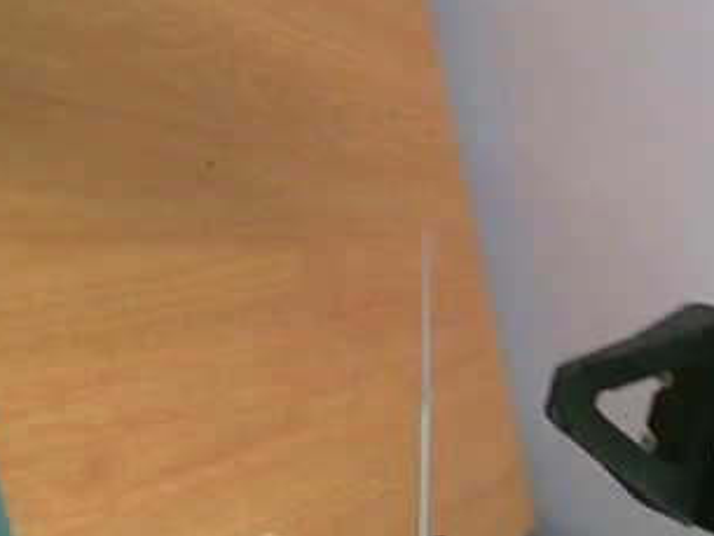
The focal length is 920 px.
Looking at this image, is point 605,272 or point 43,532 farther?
point 605,272

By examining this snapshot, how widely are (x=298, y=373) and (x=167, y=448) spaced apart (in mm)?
115

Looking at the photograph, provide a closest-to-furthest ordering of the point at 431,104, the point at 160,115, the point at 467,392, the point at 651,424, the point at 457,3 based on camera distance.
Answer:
the point at 651,424 < the point at 160,115 < the point at 467,392 < the point at 431,104 < the point at 457,3

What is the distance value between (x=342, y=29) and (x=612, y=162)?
266 millimetres

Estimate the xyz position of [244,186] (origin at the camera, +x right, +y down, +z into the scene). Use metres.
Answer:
(-0.062, -0.046, 0.520)

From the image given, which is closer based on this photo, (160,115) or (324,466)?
(160,115)

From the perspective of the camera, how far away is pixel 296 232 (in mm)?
554

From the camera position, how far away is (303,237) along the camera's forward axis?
0.560 metres

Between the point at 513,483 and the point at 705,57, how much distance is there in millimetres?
384

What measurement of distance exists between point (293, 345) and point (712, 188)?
0.403 meters

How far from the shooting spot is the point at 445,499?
64.1 cm

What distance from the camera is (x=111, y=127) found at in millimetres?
440

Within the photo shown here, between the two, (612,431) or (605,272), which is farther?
(605,272)

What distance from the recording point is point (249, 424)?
1.566 ft

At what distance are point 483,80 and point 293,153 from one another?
31.8 centimetres

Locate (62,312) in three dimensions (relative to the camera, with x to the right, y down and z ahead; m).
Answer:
(-0.123, 0.019, 0.390)

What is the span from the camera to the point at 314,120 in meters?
0.603

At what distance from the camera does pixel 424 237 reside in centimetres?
70.4

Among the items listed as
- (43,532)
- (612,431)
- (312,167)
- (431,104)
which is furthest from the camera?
(431,104)

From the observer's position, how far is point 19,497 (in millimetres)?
353

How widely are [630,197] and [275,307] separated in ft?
1.250

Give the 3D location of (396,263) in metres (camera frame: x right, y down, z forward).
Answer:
(0.029, -0.003, 0.657)

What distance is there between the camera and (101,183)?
0.427 meters
